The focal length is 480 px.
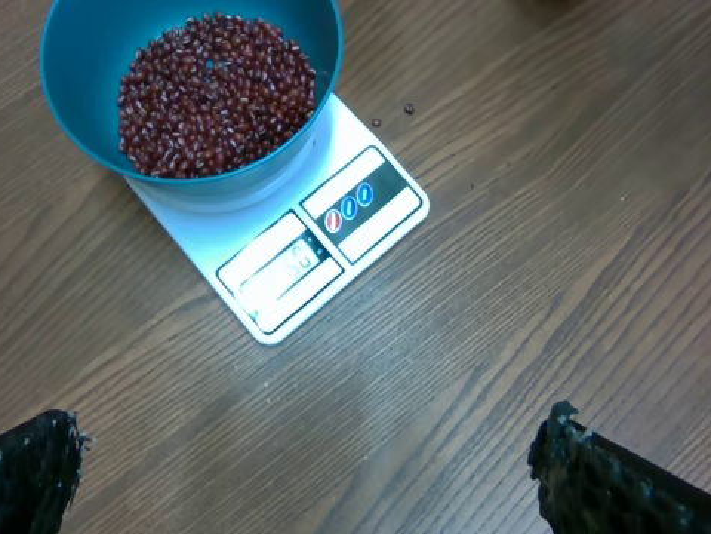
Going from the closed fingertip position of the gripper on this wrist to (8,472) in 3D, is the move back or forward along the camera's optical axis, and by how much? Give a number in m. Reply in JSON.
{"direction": "back", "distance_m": 0.025}

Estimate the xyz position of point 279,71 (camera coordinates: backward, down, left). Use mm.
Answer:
(-310, -127, 50)

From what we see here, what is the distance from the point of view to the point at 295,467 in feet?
1.02

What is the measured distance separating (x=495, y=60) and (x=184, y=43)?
23.8 cm

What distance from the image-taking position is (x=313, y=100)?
1.002 feet

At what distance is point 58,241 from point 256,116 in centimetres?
17.6

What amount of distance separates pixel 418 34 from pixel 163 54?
0.20m

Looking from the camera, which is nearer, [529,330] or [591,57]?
[529,330]

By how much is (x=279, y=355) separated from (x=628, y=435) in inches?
9.33

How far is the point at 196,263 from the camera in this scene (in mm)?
314

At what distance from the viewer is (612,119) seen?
1.258 ft

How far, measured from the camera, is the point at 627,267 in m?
0.36

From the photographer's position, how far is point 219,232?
0.32 meters

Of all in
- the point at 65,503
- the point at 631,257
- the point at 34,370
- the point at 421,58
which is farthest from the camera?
the point at 421,58

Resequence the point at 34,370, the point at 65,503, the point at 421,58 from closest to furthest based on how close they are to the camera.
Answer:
the point at 65,503 → the point at 34,370 → the point at 421,58

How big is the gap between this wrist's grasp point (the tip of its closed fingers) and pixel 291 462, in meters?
0.24

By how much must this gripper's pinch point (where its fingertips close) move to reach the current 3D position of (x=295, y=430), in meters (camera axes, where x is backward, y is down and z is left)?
(-0.221, 0.074, 0.031)

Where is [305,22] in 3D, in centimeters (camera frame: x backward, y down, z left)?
(-30.7, -15.7, 3.2)

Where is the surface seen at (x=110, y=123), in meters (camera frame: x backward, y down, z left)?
(-0.297, -0.093, 0.158)

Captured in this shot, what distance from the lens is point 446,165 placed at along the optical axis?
36.6cm

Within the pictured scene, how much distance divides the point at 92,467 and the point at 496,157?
1.173 feet

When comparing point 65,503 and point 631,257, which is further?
point 631,257

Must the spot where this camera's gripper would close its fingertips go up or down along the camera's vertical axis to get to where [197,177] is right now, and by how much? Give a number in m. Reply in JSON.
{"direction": "up", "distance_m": 0.089}

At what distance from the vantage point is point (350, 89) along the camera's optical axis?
376mm

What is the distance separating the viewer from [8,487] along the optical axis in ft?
0.23

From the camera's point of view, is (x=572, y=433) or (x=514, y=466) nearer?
(x=572, y=433)

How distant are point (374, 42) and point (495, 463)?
32.4cm
